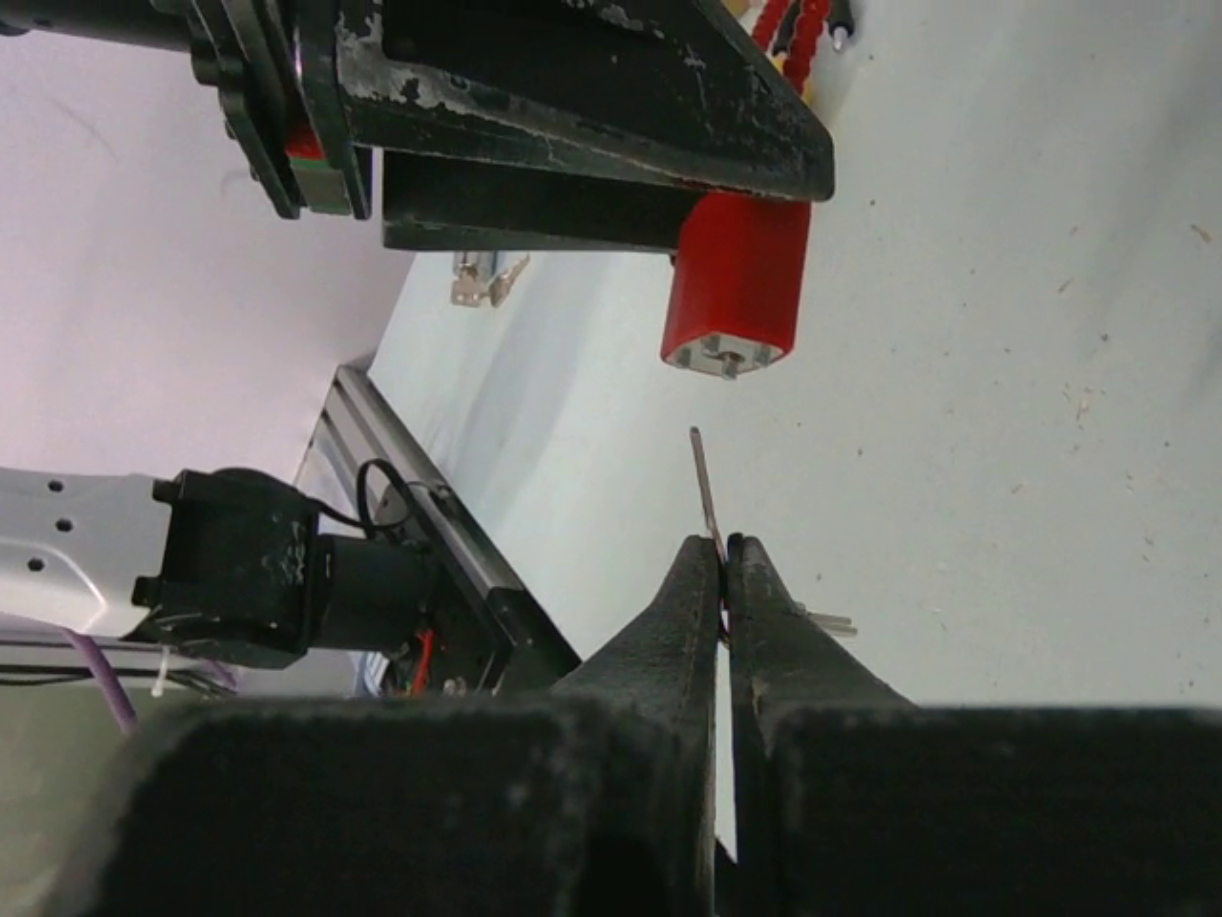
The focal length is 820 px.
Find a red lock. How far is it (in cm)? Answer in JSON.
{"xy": [741, 243], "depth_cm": 14.6}
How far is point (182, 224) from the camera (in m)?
0.59
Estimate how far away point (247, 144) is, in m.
0.12
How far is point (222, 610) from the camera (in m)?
0.37
